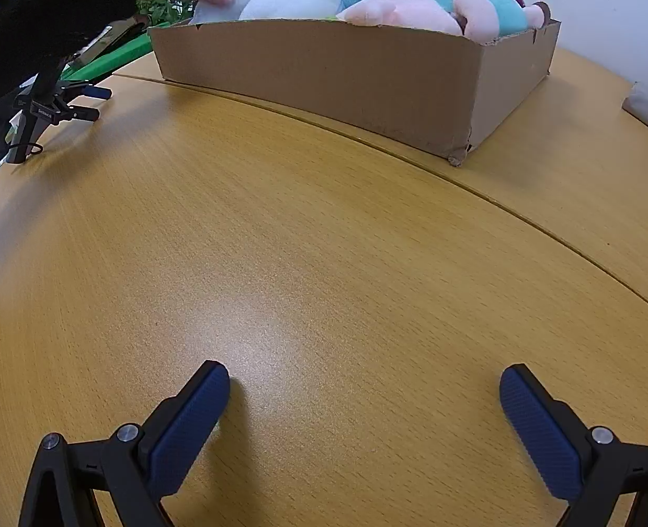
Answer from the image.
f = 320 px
**Question:** What's the range from the camera to point <544, 488> (cm)? Return JSON.
**Answer:** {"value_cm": 7.4}

**Question:** Does the camera see point <515, 444> from a shorter distance than point <373, 272>? Return JSON.
**Answer:** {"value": true}

**Question:** Can you tell how much farther the camera is from point <152, 64> than from point <553, 111> (cm)? Return JSON.
**Answer:** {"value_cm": 25.6}

**Question:** Along the viewing direction, how far away is point <204, 346> (cm)? Return JSON.
**Answer:** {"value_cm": 12.8}

**Question:** What's the distance to point <467, 195> from the camera position (cm)? Return JSON.
**Answer:** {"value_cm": 16.7}

**Question:** For the log: distance between point <553, 111> and point <152, 64> (cm)? Return JSON.
**Answer:** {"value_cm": 69.0}

